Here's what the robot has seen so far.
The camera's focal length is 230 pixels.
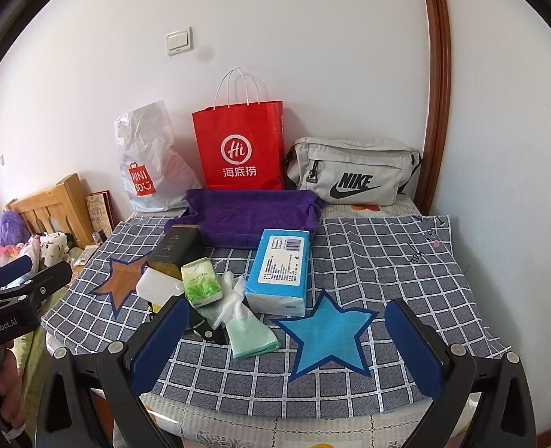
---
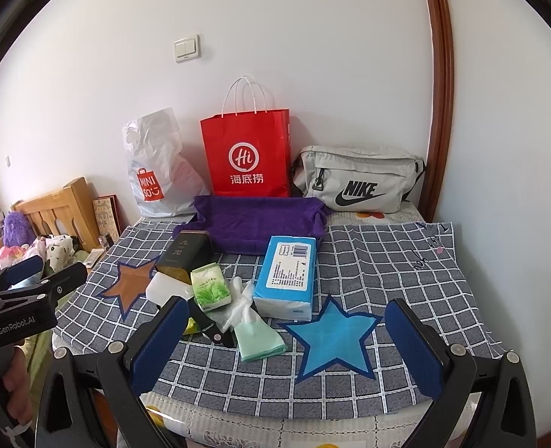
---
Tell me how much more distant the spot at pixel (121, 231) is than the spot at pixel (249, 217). ~28.8 centimetres
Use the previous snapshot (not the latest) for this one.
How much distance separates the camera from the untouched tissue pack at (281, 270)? ~36.1 centimetres
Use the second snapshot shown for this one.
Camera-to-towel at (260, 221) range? ~61.4 centimetres
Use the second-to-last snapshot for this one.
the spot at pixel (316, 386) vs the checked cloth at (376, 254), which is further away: the checked cloth at (376, 254)
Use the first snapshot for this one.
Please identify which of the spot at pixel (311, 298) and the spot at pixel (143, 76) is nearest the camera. the spot at pixel (311, 298)
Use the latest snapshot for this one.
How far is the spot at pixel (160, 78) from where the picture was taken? ~60.2 centimetres
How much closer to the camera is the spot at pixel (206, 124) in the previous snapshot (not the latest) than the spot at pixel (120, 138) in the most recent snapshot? 16.3 centimetres
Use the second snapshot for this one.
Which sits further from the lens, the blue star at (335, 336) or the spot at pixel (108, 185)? the spot at pixel (108, 185)
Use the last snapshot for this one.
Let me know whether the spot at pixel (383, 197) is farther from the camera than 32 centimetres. yes
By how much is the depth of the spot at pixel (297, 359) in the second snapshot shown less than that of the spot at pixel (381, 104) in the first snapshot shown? 29.6 centimetres
